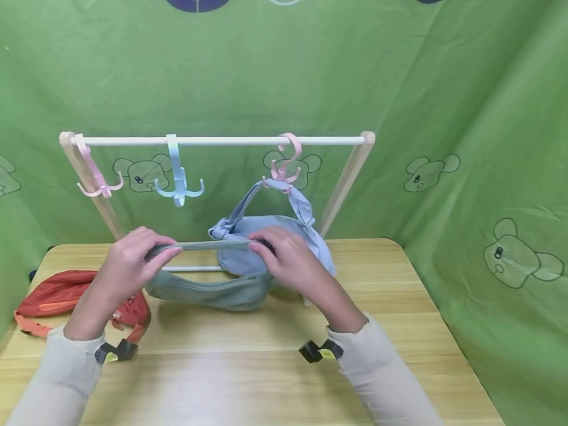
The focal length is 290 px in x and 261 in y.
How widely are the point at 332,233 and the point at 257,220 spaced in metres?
0.31

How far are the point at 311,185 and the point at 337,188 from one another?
0.497 ft

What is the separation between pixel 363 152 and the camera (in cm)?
44.4

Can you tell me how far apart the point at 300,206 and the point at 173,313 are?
42.4 centimetres

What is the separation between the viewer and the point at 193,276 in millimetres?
710

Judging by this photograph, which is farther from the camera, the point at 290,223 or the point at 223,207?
the point at 223,207

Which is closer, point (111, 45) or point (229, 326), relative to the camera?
point (111, 45)

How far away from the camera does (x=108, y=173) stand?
1.755 ft

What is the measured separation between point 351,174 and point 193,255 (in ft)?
1.64

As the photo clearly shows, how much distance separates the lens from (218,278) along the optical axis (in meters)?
0.71

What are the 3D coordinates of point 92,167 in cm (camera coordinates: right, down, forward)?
(-28.6, -7.7, 38.6)

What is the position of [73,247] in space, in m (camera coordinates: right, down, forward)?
(-0.566, 0.105, 0.688)

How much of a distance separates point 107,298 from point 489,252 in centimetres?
65.4

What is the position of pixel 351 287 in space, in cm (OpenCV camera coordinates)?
(16.5, 20.9, 76.6)

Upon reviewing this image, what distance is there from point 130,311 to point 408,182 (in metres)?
0.71

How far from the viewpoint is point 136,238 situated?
36.2 centimetres

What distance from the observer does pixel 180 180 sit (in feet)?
1.46

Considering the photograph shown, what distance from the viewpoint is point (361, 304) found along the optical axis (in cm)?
74.1

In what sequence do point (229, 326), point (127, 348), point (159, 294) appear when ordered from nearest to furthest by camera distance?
1. point (127, 348)
2. point (159, 294)
3. point (229, 326)

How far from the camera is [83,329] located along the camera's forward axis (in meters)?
0.32

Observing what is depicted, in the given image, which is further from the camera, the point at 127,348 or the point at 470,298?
the point at 470,298

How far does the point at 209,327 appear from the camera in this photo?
0.63 metres

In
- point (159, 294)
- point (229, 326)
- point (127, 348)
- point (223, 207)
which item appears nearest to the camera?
point (127, 348)
